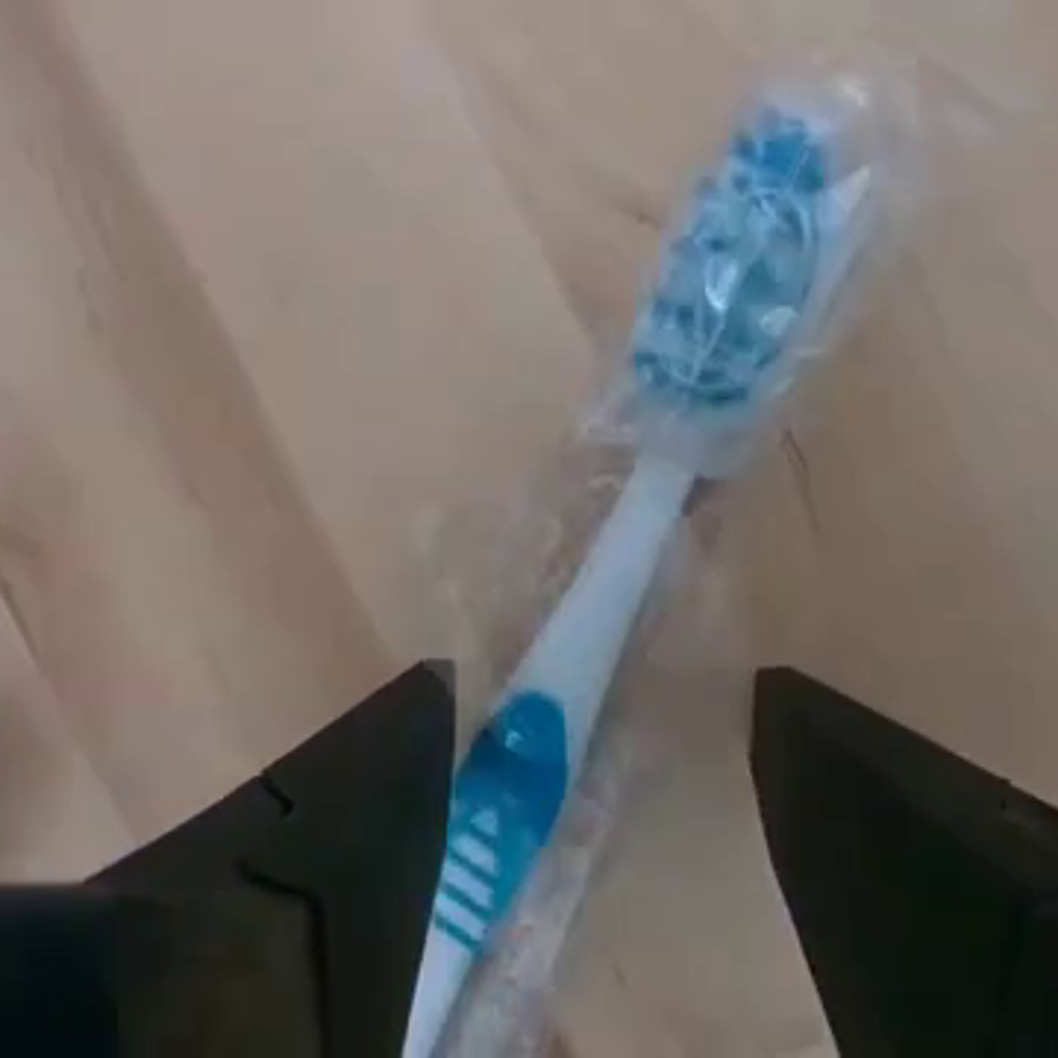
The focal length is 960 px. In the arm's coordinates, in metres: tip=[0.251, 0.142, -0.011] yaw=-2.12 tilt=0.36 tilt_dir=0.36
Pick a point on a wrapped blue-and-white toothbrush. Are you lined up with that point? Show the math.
Wrapped blue-and-white toothbrush: pixel (630, 545)
Where the gripper would land: (626, 691)
Gap right in the image ≈ 0.000 m
Gap up in the image ≈ 0.017 m
Image right, in the arm's axes = (cos(yaw), sin(yaw)) = (cos(-2.12), sin(-2.12)) = (-0.522, -0.853)
Image up, in the arm's axes = (-sin(yaw), cos(yaw)) = (0.853, -0.522)
Move = gap right * image right + gap up * image up = 0.000 * (-0.522, -0.853) + 0.017 * (0.853, -0.522) = (0.015, -0.009) m
New position = tip + move = (0.251, 0.142) + (0.015, -0.009) = (0.266, 0.133) m
Length of the move = sqrt(0.015^2 + (-0.009)^2) = 0.017 m
Lined up (within 0.02 m)? 0.017 < 0.02, so yes
